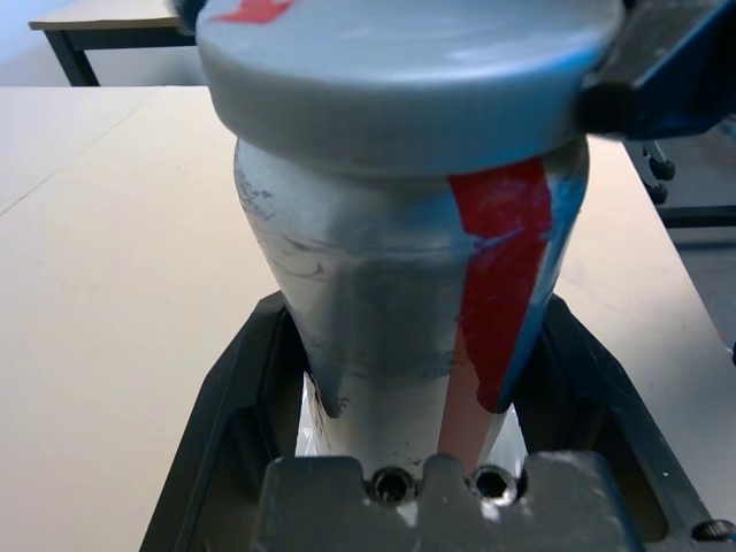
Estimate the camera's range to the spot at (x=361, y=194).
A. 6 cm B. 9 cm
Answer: A
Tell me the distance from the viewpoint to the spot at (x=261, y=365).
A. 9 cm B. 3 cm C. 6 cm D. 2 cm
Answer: A
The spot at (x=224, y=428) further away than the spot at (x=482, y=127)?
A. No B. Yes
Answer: B
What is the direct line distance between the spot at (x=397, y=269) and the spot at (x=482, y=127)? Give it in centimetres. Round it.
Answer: 2 cm
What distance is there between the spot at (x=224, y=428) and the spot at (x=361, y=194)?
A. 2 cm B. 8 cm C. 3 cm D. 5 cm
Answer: D
